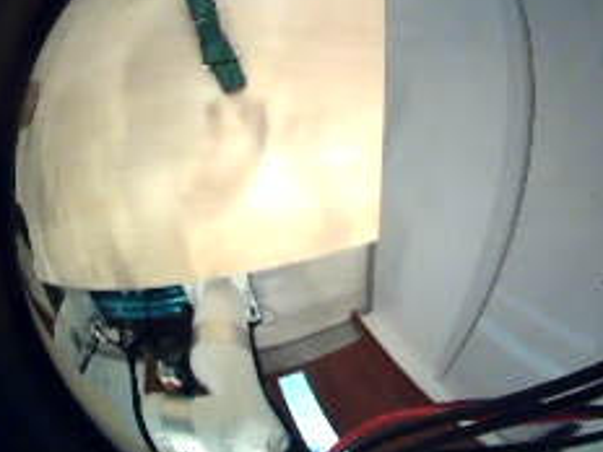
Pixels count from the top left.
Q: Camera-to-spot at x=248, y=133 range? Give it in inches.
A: 10.9 in from the camera.
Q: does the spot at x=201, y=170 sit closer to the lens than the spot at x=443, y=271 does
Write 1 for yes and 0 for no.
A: 1
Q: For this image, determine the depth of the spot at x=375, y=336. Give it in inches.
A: Around 52.5 in.
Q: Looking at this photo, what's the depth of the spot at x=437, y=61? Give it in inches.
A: It's about 18.0 in away.
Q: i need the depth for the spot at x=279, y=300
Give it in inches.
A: I'd estimate 52.7 in.
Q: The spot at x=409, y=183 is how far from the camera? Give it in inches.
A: Roughly 32.5 in from the viewpoint.
